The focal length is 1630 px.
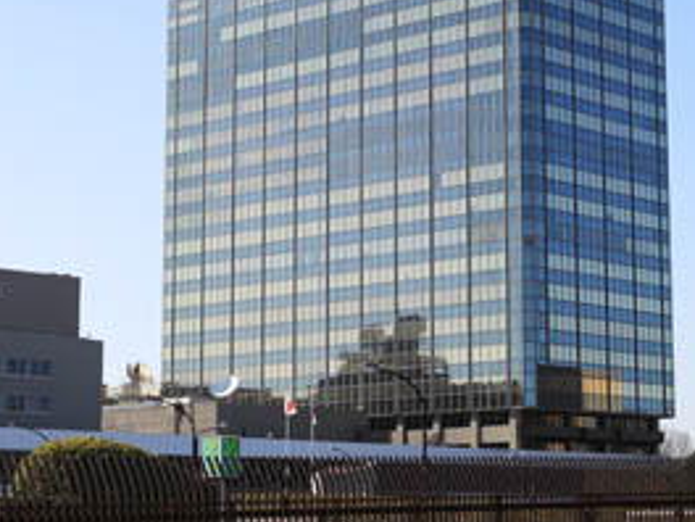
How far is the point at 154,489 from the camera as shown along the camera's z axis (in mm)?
17663

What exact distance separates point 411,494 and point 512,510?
1.39 metres

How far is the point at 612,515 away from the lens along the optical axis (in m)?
22.1

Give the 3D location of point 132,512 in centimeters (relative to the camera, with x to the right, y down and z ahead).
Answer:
(-225, 264, 1730)

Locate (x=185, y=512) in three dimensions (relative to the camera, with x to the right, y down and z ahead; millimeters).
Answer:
(-1739, 2704, 17725)

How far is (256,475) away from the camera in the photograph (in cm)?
1880

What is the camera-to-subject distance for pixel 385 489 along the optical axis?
20408mm

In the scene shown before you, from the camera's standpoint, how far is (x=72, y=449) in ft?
145

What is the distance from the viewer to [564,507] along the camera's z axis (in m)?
21.5

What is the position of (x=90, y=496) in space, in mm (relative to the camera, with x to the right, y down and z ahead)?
(-2668, 2449, 17167)

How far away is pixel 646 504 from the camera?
22.4 m

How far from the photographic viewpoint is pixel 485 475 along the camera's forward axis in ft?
72.2

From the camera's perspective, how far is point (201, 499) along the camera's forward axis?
18.0 m
